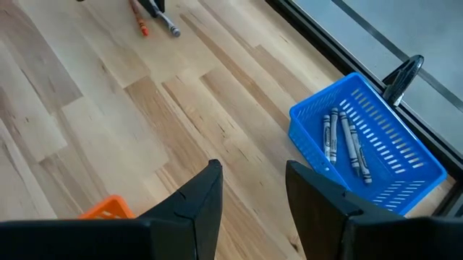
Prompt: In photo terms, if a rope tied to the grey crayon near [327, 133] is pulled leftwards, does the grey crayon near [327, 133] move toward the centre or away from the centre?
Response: toward the centre

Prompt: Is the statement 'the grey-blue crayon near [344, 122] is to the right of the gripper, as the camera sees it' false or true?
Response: true

